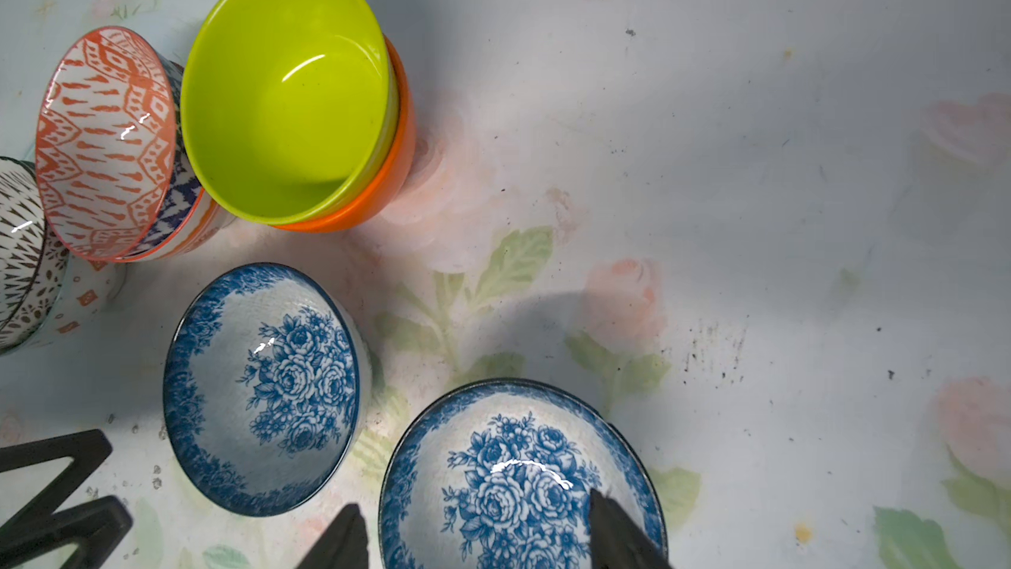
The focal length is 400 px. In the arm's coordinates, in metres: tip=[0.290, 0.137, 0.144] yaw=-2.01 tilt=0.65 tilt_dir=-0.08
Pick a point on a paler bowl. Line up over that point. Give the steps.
Paler bowl: pixel (504, 455)
Where the gripper would land: (527, 425)
Gap right in the image: about -0.013 m
Gap up in the image: about -0.017 m
Image right, in the arm's axes = (cos(yaw), sin(yaw)) = (cos(-2.01), sin(-2.01)) = (-0.425, -0.905)
Image up, in the arm's axes = (-sin(yaw), cos(yaw)) = (0.905, -0.425)
Move = gap right * image right + gap up * image up = -0.013 * (-0.425, -0.905) + (-0.017) * (0.905, -0.425) = (-0.010, 0.019) m
Target = tip + move = (0.290, 0.137) + (-0.010, 0.019) = (0.280, 0.156) m
Length of the move = sqrt((-0.010)^2 + 0.019^2) = 0.021 m
Lined up to begin with (within 0.02 m)? 0.021 >= 0.02, so no
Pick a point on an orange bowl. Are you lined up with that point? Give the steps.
Orange bowl: pixel (385, 184)
Where the gripper would land: (527, 425)
Gap right in the image: about -0.064 m
Gap up in the image: about 0.111 m
Image right, in the arm's axes = (cos(yaw), sin(yaw)) = (cos(-2.01), sin(-2.01)) = (-0.425, -0.905)
Image up, in the arm's axes = (-sin(yaw), cos(yaw)) = (0.905, -0.425)
Move = gap right * image right + gap up * image up = -0.064 * (-0.425, -0.905) + 0.111 * (0.905, -0.425) = (0.128, 0.011) m
Target = tip + move = (0.290, 0.137) + (0.128, 0.011) = (0.418, 0.148) m
Length of the move = sqrt(0.128^2 + 0.011^2) = 0.128 m
Lined up (within 0.02 m)? 0.128 >= 0.02, so no
